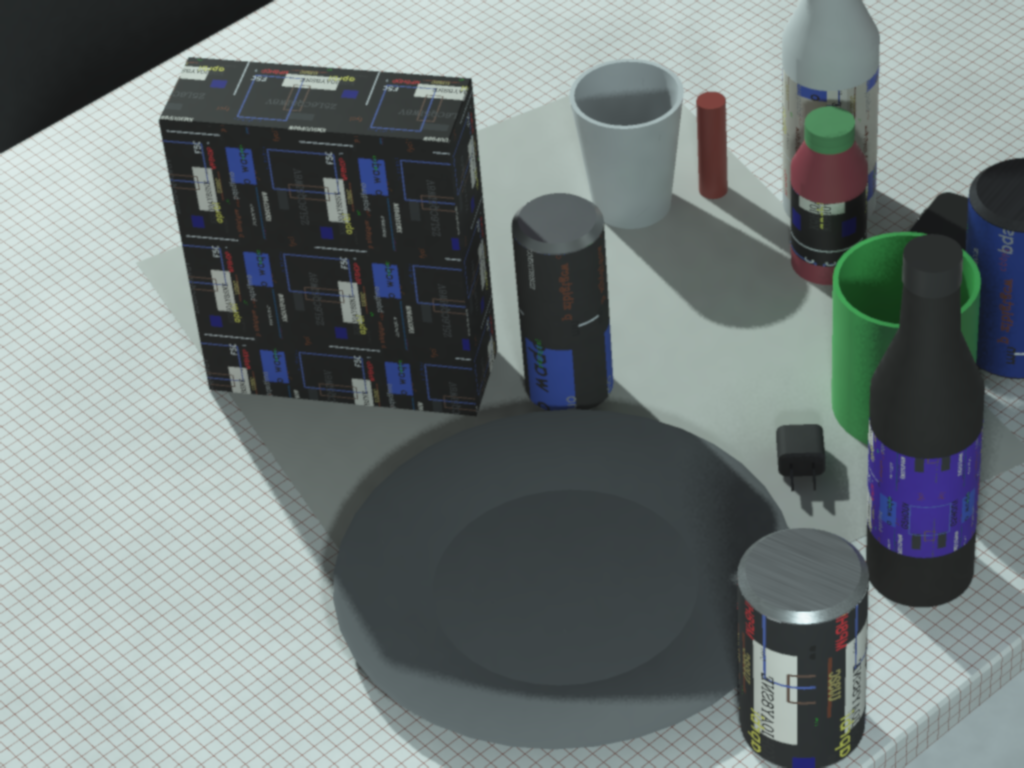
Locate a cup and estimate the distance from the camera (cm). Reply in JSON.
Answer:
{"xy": [628, 138], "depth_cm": 179.2}

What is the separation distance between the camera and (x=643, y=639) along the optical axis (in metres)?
1.59

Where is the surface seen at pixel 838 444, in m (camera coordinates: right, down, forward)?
(0.191, 0.035, 1.699)

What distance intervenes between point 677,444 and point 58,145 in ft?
1.71

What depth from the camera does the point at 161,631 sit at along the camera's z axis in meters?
1.63

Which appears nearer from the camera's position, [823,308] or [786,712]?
[786,712]

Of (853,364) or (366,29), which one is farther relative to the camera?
(366,29)

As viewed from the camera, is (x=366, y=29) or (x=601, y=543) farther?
(x=366, y=29)

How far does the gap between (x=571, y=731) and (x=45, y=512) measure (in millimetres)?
364

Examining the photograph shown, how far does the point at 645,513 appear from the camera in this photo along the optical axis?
5.456 ft

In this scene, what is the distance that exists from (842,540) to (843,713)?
0.09 metres

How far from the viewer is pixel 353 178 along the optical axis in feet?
5.34

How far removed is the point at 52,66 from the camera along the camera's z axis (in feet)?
10.70

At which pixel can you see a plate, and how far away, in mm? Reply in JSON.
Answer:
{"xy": [553, 578], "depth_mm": 1631}

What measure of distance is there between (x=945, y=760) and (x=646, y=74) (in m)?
0.97

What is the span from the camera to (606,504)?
167.0cm

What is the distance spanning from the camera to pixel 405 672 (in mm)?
1575

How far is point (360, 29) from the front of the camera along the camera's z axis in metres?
2.03

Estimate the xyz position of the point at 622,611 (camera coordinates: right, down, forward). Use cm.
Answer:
(6.1, 12.6, 160.9)
